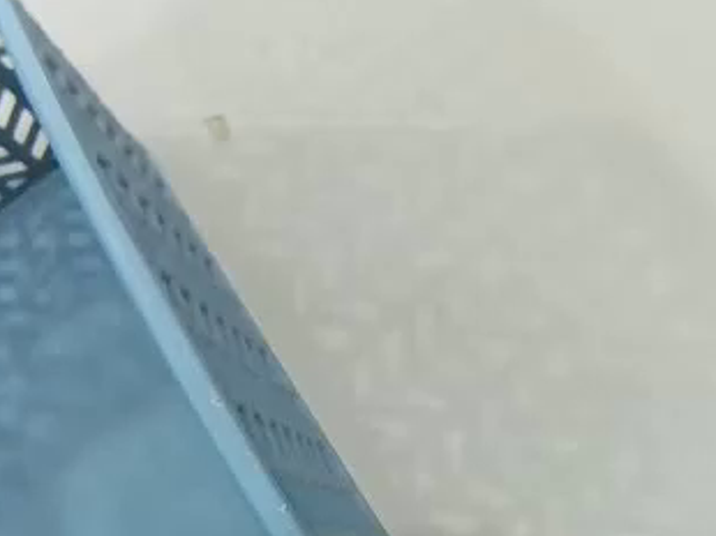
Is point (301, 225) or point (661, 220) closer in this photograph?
point (661, 220)

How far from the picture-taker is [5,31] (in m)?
0.161

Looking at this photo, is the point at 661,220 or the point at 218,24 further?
the point at 218,24

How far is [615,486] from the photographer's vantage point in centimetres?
23.3

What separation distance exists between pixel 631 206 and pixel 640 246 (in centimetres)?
1.3

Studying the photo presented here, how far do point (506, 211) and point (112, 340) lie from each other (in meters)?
0.137

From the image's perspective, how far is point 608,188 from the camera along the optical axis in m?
0.258

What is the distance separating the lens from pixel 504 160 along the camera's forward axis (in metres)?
0.268

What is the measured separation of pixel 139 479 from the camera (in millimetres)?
260

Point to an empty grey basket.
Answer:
(232, 386)

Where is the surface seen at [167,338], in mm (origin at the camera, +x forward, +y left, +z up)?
(134, 31, -11)

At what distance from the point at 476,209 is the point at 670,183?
0.063 m

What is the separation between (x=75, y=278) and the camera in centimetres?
28.2

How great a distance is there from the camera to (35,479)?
0.267 metres

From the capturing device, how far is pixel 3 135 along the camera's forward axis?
270 mm

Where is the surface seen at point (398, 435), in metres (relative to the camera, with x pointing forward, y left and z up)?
(0.250, -0.012, -0.051)

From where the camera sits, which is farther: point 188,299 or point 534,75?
point 534,75

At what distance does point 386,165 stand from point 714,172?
0.107 meters
